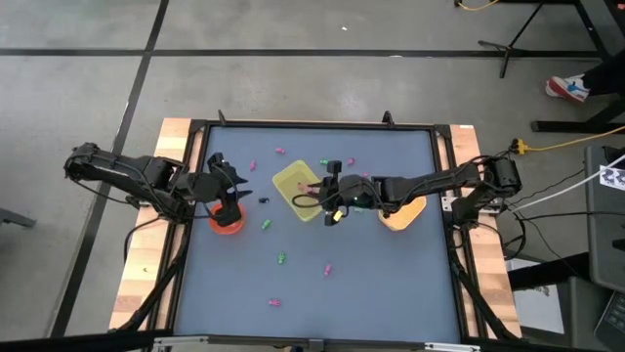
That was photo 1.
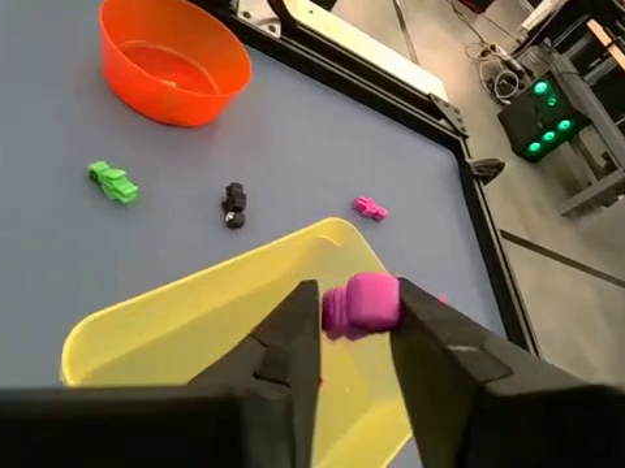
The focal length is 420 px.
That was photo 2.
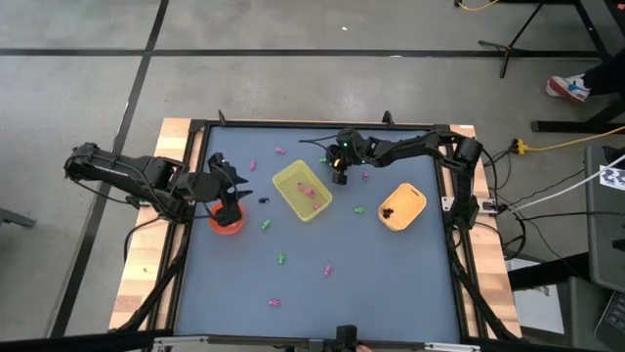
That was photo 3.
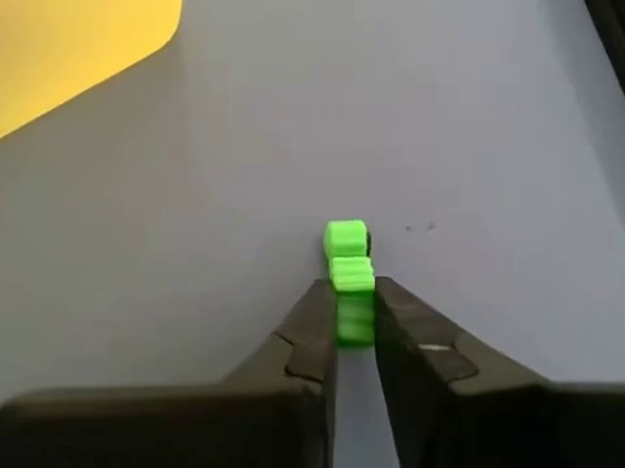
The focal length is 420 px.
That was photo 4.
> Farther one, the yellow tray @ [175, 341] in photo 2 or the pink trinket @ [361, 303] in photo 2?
The yellow tray.
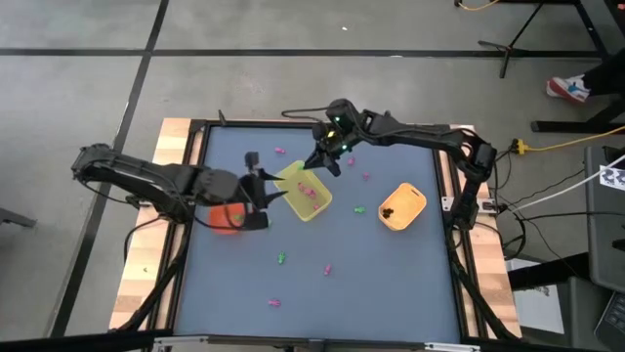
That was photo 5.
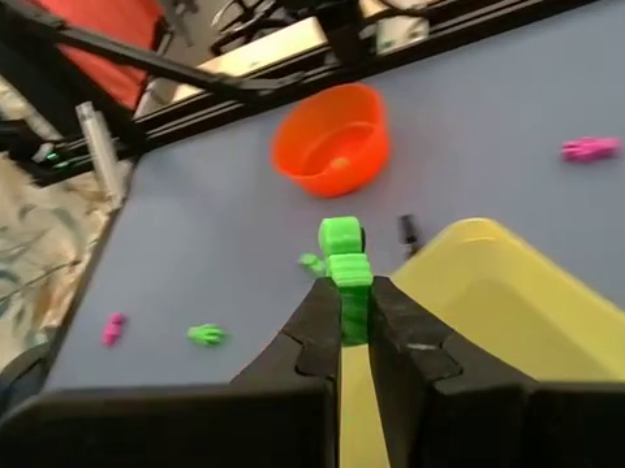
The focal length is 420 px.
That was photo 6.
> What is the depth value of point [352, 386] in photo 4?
113 mm.
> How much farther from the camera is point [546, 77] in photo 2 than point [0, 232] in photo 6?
1372 mm.
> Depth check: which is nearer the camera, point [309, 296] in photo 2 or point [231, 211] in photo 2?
Point [309, 296] in photo 2.
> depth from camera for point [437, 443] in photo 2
76 mm.
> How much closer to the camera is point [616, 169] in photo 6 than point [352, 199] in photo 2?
111 mm.
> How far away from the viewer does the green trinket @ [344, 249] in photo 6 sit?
110 mm.
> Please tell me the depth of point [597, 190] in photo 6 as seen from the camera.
295 mm.
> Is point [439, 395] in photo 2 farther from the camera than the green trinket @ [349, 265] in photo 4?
No.
